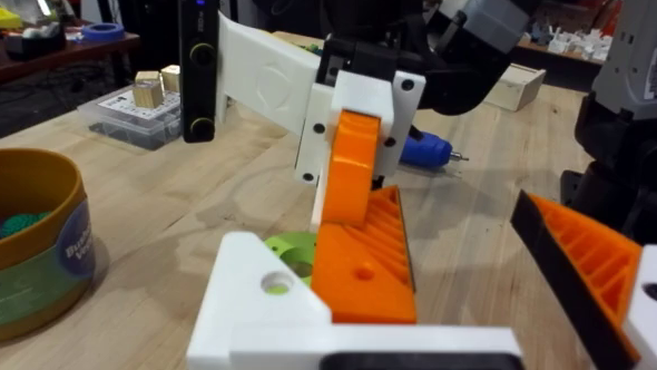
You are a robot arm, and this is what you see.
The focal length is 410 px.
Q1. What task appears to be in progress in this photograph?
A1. A robotic gripper with orange fingers appears to be reaching towards a light-green object on the table.

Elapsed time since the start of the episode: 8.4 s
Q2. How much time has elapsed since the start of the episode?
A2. The elapsed time since the start of the episode is 8.4 seconds.

Q3. i need the depth for the bucket located at (26, 256)
A3. ~27.1 centimetres

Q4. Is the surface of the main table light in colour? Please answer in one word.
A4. Yes.

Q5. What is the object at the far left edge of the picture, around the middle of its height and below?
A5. It is an open, orange-brown bucket with a label on its side.

